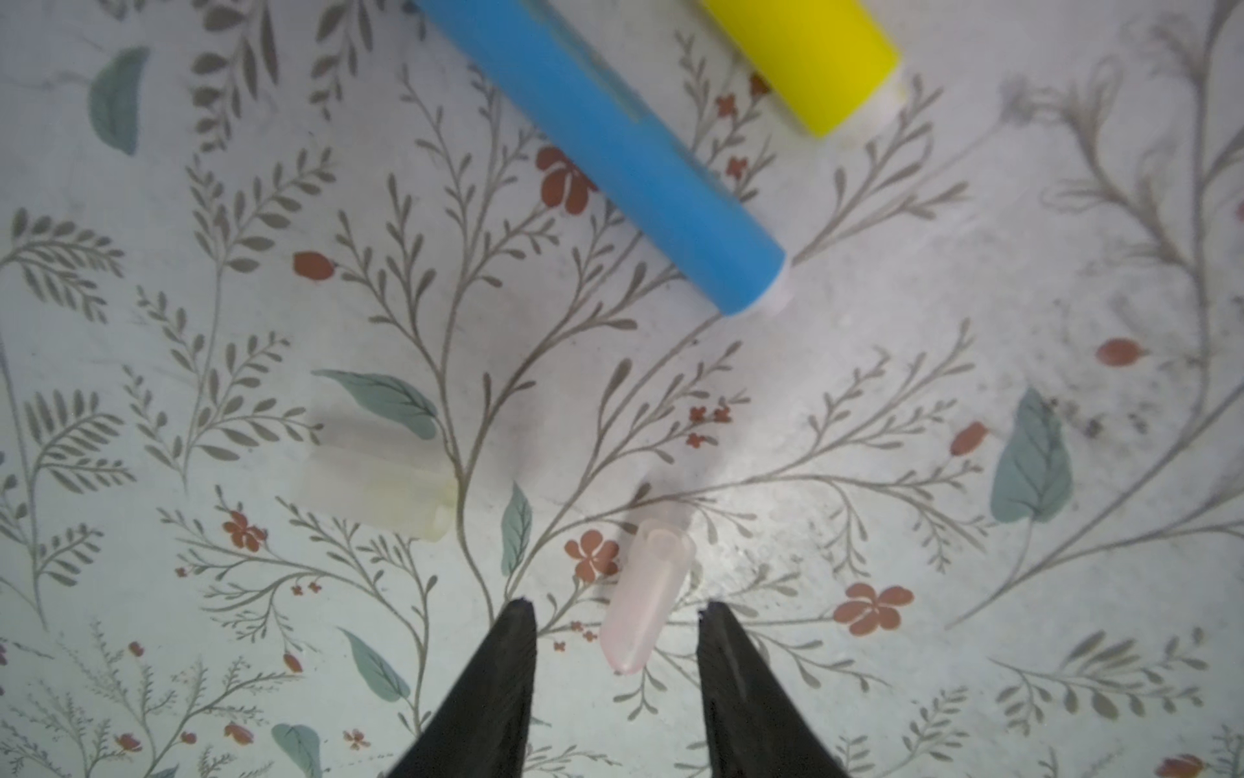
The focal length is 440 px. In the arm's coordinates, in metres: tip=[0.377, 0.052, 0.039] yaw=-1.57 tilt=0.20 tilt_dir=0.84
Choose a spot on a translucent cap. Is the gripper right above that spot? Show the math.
Translucent cap: at (663, 549)
Going straight down, the gripper lands at: (625, 557)
Error right in the picture ≈ 0.010 m
Error up in the picture ≈ 0.004 m
Picture right, in the arm's axes = (cos(yaw), sin(yaw)) = (cos(-1.57), sin(-1.57)) = (0.001, -1.000)
Picture up, in the arm's axes = (-sin(yaw), cos(yaw)) = (1.000, 0.001)
Move = error right * picture right + error up * picture up = 0.010 * (0.001, -1.000) + 0.004 * (1.000, 0.001) = (0.004, -0.010) m
New position = tip + move = (0.377, 0.052) + (0.004, -0.010) = (0.381, 0.042) m
Length of the move = sqrt(0.004^2 + (-0.010)^2) = 0.011 m
Lined up (within 0.02 m)? 0.011 < 0.02, so yes
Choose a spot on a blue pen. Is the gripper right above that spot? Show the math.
Blue pen: at (516, 36)
Going straight down, the gripper lands at: (625, 557)
Error right in the picture ≈ -0.018 m
Error up in the picture ≈ 0.104 m
Picture right, in the arm's axes = (cos(yaw), sin(yaw)) = (cos(-1.57), sin(-1.57)) = (0.001, -1.000)
Picture up, in the arm's axes = (-sin(yaw), cos(yaw)) = (1.000, 0.001)
Move = error right * picture right + error up * picture up = -0.018 * (0.001, -1.000) + 0.104 * (1.000, 0.001) = (0.104, 0.018) m
New position = tip + move = (0.377, 0.052) + (0.104, 0.018) = (0.481, 0.070) m
Length of the move = sqrt(0.104^2 + 0.018^2) = 0.106 m
Lined up (within 0.02 m)? 0.106 >= 0.02, so no
